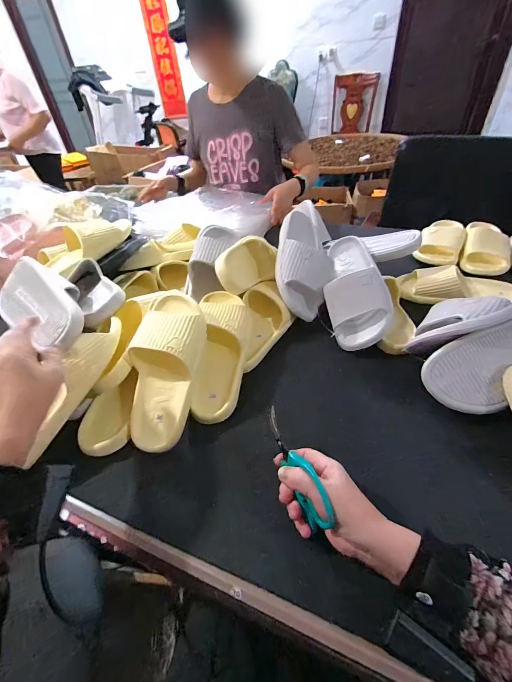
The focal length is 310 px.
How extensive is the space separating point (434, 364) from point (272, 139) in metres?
1.122

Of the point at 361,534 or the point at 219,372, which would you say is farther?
the point at 219,372

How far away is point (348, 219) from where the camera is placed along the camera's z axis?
8.127ft

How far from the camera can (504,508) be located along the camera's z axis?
38.7cm

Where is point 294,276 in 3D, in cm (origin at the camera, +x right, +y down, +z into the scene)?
(7.5, -12.4, 59.7)

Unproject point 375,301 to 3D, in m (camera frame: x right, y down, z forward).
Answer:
(0.209, -0.069, 0.543)

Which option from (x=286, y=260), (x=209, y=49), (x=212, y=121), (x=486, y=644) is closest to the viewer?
(x=486, y=644)

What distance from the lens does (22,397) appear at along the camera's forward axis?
0.326 m

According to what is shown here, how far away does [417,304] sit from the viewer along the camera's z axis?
659 millimetres

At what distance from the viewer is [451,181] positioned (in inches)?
48.04

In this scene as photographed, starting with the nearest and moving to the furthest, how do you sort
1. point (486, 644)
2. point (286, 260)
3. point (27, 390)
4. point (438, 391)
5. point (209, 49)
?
point (486, 644), point (27, 390), point (438, 391), point (286, 260), point (209, 49)

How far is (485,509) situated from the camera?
1.315ft

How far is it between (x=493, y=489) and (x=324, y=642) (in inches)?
10.97

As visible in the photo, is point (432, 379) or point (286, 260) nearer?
point (432, 379)

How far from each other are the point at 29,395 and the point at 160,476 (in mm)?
205

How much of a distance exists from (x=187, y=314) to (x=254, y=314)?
17.8 centimetres

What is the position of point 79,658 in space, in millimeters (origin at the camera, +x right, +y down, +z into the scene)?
(-315, 567, 553)

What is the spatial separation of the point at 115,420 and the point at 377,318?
0.469m

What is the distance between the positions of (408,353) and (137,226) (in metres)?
0.891

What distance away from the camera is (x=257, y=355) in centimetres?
54.8

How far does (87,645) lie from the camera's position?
56.7cm

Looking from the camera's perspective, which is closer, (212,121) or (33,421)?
(33,421)

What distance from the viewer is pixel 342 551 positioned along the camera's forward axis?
0.327 m
